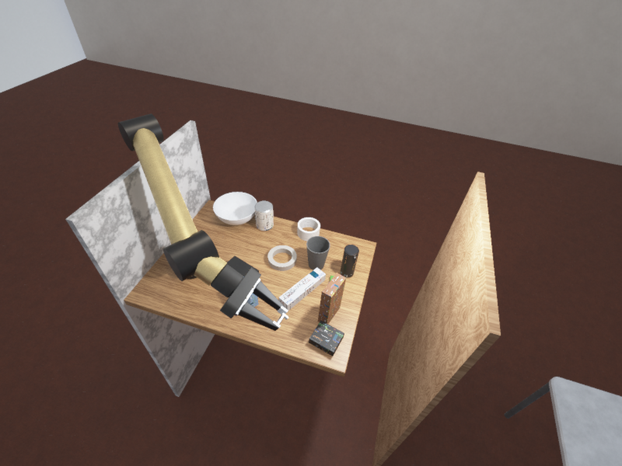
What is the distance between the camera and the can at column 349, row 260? 1.19 meters.
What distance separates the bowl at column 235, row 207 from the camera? 1.50 meters.
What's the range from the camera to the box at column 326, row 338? 1.06 meters.
